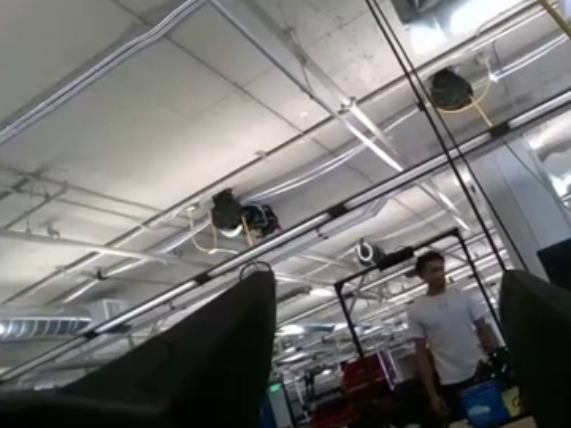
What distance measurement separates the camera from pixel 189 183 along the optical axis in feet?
11.940

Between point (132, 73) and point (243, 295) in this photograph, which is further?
point (132, 73)

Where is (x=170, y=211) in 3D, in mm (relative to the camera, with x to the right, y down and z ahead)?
(-831, -19, 3869)

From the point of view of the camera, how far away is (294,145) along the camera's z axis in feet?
11.782

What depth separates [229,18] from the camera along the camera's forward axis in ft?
7.244

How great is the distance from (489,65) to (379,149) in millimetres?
974

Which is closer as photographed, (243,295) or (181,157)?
(243,295)

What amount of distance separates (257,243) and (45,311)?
1868 millimetres

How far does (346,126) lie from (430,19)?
107.2 centimetres

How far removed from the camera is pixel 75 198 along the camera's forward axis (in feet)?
11.081

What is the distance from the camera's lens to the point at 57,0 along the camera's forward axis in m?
2.116

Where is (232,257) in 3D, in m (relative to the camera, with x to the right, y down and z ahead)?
(-0.436, 0.365, 4.408)

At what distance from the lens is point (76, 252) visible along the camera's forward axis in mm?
4035

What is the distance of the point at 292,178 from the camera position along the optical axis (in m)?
3.977

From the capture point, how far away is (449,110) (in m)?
3.626

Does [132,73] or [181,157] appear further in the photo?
[181,157]

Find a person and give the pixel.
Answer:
(446,330)

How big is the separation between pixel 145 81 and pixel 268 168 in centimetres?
129.7
